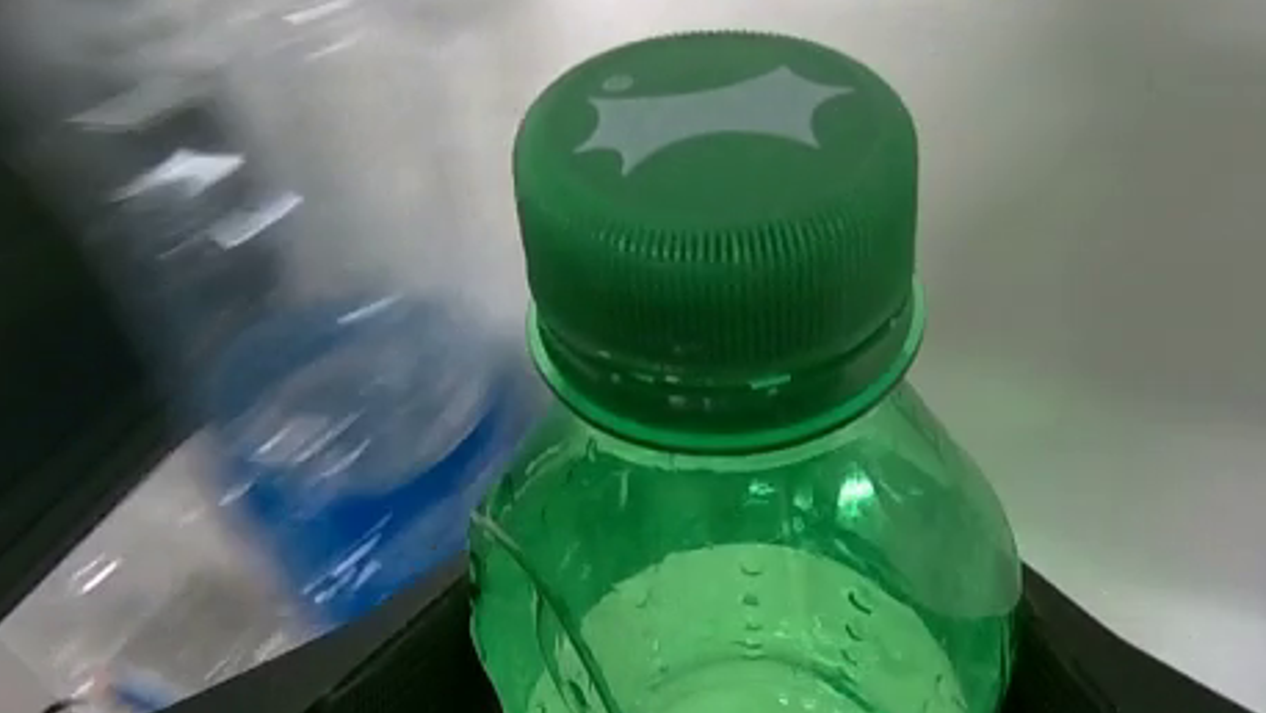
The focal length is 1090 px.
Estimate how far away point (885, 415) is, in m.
0.108
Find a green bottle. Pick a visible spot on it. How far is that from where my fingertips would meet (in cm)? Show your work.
Where the fingertips would meet: at (745, 554), depth ≈ 14.9 cm
Green bottle: at (736, 708), depth ≈ 10.3 cm
Forward = object depth - fingertip depth = 10.3 - 14.9 = -4.6 cm
Right of the fingertips ≈ 0.1 cm
Down from the fingertips ≈ 1.0 cm
Distance = √(forward² + right² + down²) = √((-4.6)² + 0.1² + 1.0²) = 4.7 cm
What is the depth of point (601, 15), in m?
0.186
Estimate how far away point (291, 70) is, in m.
0.213
